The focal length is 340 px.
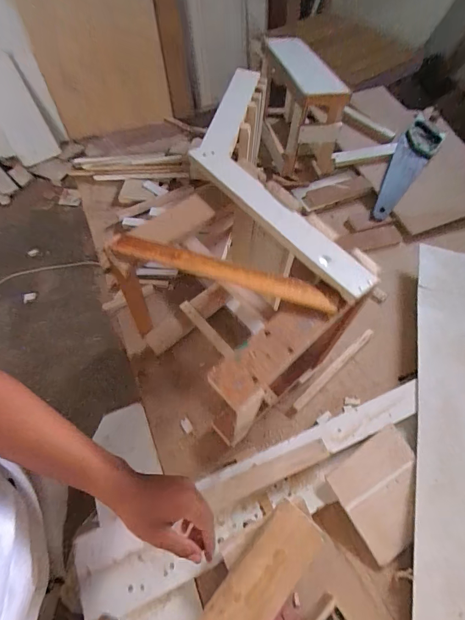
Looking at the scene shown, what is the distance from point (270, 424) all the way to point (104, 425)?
1.034 ft

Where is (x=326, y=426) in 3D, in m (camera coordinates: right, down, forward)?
(0.170, 0.211, 0.620)

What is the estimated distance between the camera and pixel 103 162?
102.8 centimetres

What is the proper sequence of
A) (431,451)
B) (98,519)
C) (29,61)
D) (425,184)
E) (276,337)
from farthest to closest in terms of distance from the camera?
(29,61), (425,184), (431,451), (98,519), (276,337)

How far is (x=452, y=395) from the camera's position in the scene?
2.295ft

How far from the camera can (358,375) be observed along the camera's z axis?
704 mm

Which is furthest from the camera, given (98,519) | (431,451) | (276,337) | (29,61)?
(29,61)

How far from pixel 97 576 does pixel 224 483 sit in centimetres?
22.5

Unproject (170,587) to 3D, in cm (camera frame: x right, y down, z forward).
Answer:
(-9.3, 41.3, 50.9)

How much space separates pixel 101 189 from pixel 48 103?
1709 millimetres

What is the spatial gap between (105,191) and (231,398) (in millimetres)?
884

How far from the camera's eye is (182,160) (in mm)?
1036

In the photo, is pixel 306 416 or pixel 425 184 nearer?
pixel 306 416

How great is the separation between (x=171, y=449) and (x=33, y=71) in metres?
2.542

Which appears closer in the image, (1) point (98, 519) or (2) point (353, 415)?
(1) point (98, 519)

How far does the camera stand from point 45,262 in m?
1.938

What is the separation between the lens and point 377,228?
0.924m

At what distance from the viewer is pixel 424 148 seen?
993 mm

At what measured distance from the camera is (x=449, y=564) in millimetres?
526

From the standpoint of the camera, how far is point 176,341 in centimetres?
74.0

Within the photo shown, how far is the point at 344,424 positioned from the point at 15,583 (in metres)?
0.514

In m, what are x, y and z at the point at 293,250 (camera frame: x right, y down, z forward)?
(0.083, -0.080, 0.462)

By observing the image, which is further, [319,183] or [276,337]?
[319,183]
